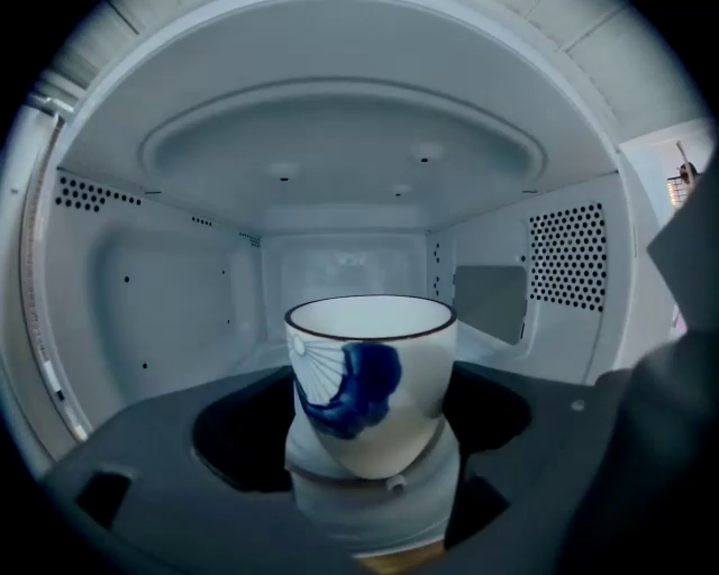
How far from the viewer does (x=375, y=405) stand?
2.91 inches

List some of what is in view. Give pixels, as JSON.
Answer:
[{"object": "white cup", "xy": [372, 382]}]
